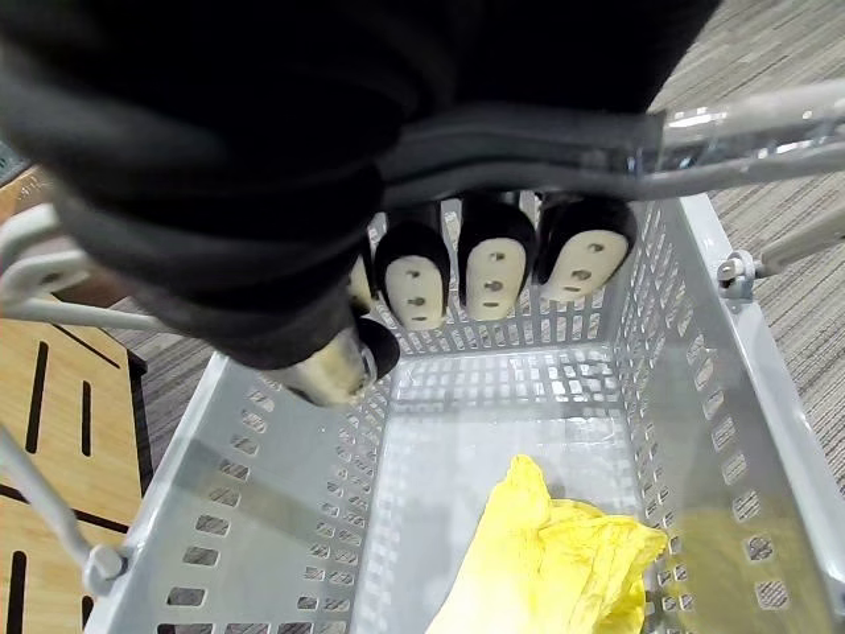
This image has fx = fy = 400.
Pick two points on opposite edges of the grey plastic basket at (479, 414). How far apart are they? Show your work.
Physical size ≈ 23.8 cm
Edge pixels: (185, 414), (803, 414)
Apparent size = 803 − 185 = 618 px
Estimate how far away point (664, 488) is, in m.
0.21
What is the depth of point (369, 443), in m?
0.33
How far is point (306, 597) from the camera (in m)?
0.25
